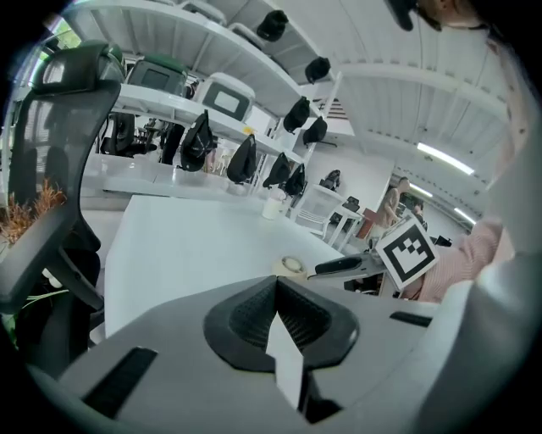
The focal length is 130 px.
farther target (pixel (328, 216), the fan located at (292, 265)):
pixel (328, 216)
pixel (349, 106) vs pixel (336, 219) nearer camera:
pixel (349, 106)
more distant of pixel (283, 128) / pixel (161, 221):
pixel (283, 128)
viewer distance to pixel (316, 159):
420 cm
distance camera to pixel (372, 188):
338 cm
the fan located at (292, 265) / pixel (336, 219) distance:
412 cm
